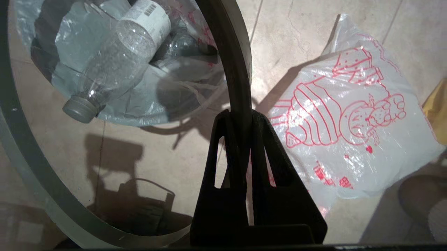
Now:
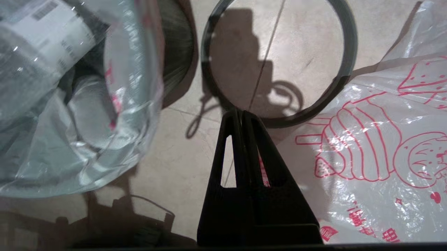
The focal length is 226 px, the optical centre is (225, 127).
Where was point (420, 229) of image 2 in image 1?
[362, 174]
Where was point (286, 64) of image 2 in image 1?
[261, 63]
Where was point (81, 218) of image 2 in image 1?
[89, 204]
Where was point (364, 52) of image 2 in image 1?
[314, 53]
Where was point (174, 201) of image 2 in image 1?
[174, 181]
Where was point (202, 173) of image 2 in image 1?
[198, 154]
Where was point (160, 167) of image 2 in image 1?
[163, 150]
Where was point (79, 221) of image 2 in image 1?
[86, 208]
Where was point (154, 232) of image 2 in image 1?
[157, 209]
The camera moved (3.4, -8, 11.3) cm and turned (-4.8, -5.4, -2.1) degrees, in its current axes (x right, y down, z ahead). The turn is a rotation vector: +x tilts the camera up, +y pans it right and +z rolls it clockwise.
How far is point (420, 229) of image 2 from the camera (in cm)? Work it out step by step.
In image 1: (362, 174)
Lens distortion: small
With the camera's turn undone = (362, 174) rotated by (4.8, 5.4, 2.1) degrees = (389, 163)
Disparity in y = 163 - 229 = -66 px
Pixels from centre = 163 - 127 = 36 px
Depth = (focal length * move down - pixels from centre * move ahead) / disparity = (226 * (-8) - 36 * 11.3) / (-66) = (-1808 - 406.8) / (-66) = -2214.8 / (-66) = 33.6 cm
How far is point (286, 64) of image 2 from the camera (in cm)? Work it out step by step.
In image 1: (261, 63)
Lens distortion: small
With the camera's turn undone = (261, 63) rotated by (4.8, 5.4, 2.1) degrees = (287, 42)
Disparity in y = 42 - 64 = -22 px
Pixels from centre = 42 - 127 = -85 px
Depth = (focal length * move down - pixels from centre * move ahead) / disparity = (226 * (-8) - (-85) * 11.3) / (-22) = (-1808 - (-960.5)) / (-22) = -847.5 / (-22) = 38.5 cm
